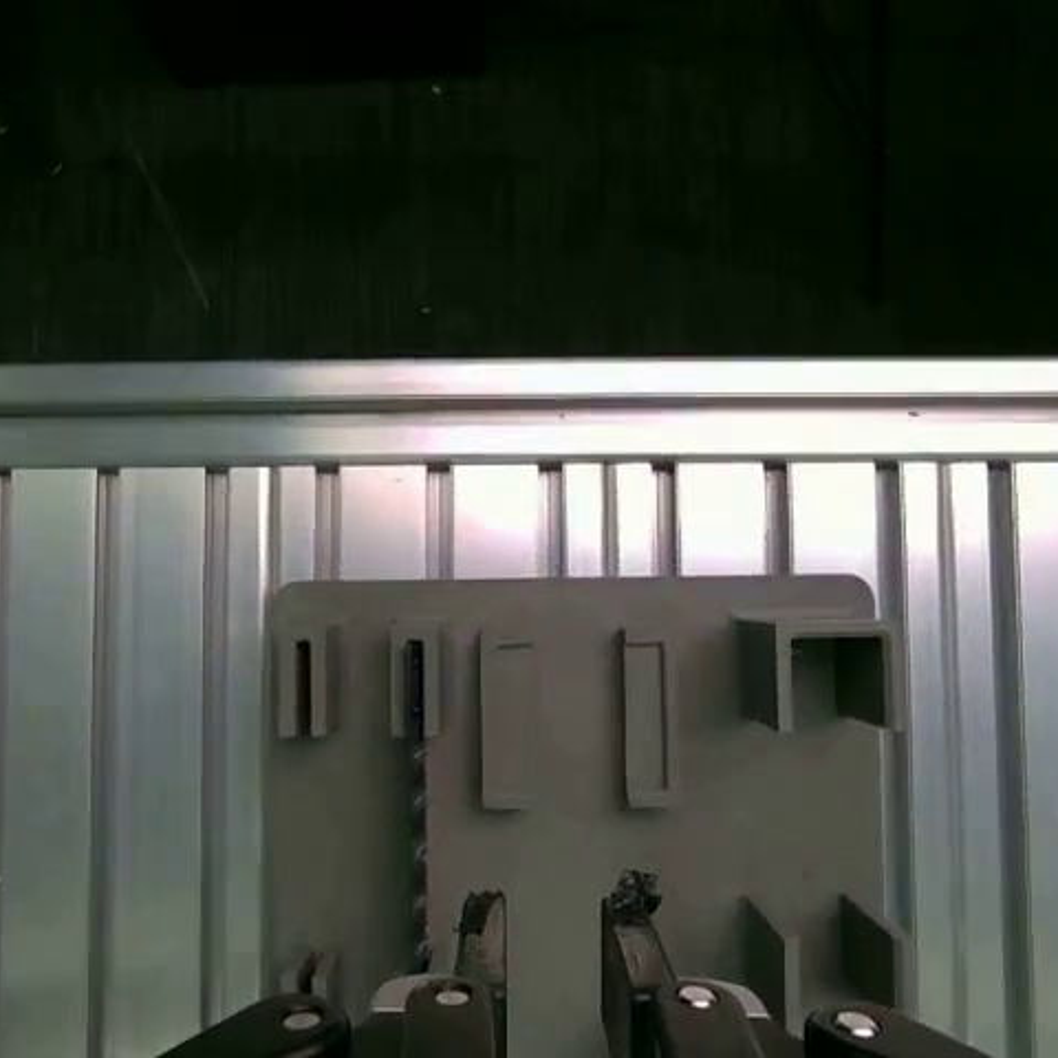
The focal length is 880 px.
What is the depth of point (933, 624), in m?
0.306
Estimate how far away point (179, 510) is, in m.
0.307
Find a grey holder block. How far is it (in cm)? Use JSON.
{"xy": [810, 666], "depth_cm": 29.8}
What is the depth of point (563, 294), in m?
1.075
